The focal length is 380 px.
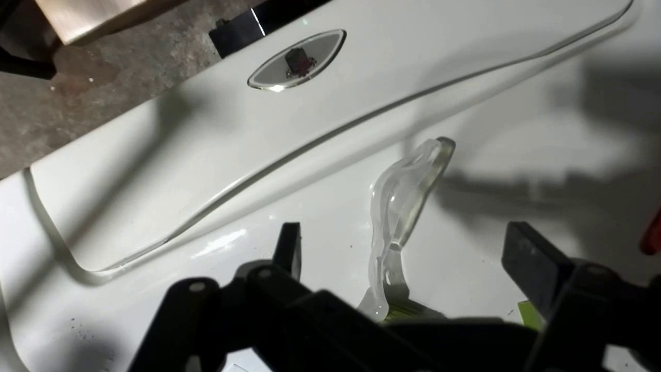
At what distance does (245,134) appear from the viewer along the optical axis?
0.340m

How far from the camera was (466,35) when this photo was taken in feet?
1.049

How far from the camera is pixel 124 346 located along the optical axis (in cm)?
34.9

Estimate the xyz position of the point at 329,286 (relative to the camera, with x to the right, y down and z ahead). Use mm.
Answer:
(0, 88, 334)

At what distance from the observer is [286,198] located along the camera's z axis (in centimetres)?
33.1

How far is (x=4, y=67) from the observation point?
3.603 feet

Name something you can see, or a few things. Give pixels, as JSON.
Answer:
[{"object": "clear brush handle", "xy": [394, 207]}]

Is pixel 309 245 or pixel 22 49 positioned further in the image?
pixel 22 49

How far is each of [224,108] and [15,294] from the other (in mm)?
264

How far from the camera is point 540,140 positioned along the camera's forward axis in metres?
0.314

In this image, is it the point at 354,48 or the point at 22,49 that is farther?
the point at 22,49

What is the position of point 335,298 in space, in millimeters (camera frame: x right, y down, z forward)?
(1, 28, 96)

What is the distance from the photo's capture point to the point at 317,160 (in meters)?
0.331

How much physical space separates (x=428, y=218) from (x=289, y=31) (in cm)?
21.0

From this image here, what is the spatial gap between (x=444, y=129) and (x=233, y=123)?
18.6 cm

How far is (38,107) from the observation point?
124.3 cm

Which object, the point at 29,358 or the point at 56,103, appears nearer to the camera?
the point at 29,358

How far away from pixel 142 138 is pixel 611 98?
1.347 feet
